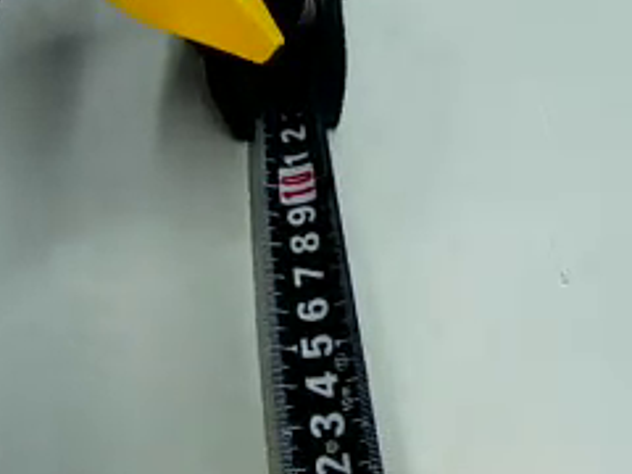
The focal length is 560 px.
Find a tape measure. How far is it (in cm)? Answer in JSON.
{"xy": [325, 451], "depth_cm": 11.5}
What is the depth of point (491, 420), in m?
0.14
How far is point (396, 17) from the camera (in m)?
0.21
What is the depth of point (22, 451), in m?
0.14
